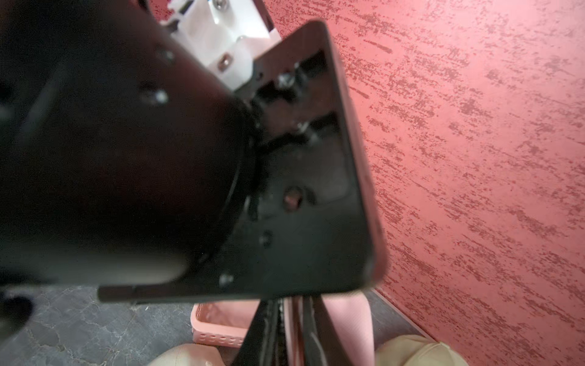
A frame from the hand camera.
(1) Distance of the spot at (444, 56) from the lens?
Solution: 36.7 cm from the camera.
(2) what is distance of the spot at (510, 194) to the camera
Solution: The camera is 36.6 cm from the spot at (510, 194).
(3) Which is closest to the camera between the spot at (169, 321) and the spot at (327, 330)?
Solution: The spot at (327, 330), by the look of it.
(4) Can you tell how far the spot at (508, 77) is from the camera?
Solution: Estimated at 33.1 cm.
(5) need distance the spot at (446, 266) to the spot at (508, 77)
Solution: roughly 35.4 cm
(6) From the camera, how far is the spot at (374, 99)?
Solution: The spot at (374, 99) sits about 44.9 cm away.
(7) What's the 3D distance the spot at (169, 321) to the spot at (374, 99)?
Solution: My estimate is 55.2 cm.
